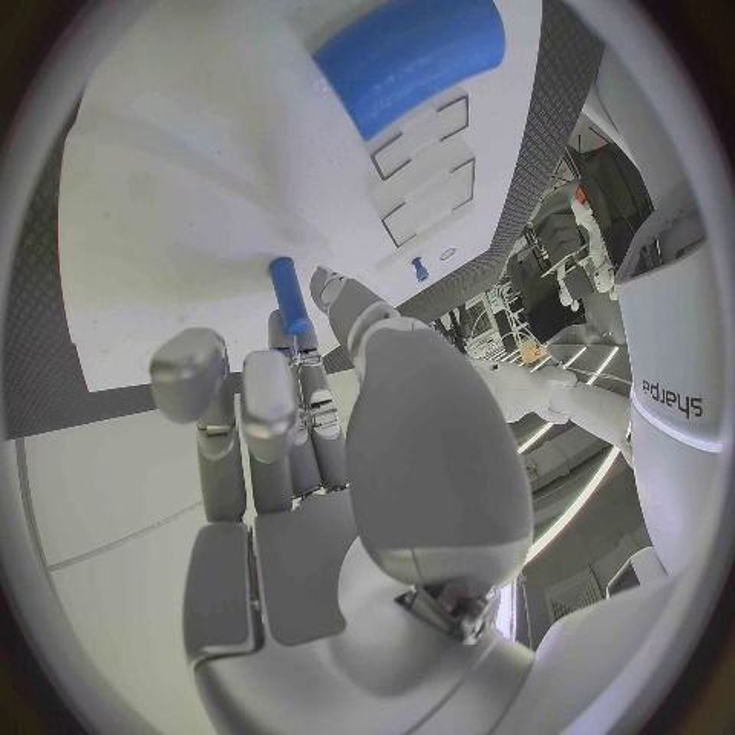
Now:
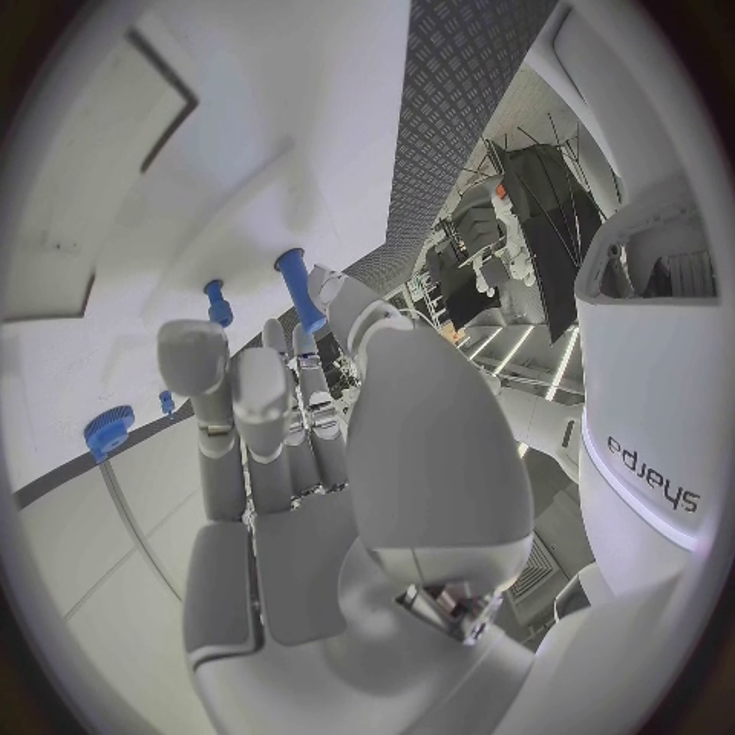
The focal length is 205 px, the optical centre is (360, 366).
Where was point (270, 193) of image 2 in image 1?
[455, 217]
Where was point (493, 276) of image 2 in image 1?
[577, 288]
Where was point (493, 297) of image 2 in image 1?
[578, 312]
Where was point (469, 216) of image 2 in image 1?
[550, 223]
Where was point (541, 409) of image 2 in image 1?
[607, 401]
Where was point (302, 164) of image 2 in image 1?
[469, 206]
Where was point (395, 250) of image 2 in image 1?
[493, 254]
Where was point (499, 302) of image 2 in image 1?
[584, 317]
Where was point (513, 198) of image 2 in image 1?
[592, 203]
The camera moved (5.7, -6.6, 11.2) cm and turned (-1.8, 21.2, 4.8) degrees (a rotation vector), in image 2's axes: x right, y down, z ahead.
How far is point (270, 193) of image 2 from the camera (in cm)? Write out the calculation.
Match in image 1: (455, 217)
Lens distortion: too large to triangulate
Estimated depth ≈ 7.5 cm
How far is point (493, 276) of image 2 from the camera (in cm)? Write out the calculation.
Match in image 1: (577, 288)
Lens distortion: too large to triangulate
Estimated depth ≈ 228.0 cm
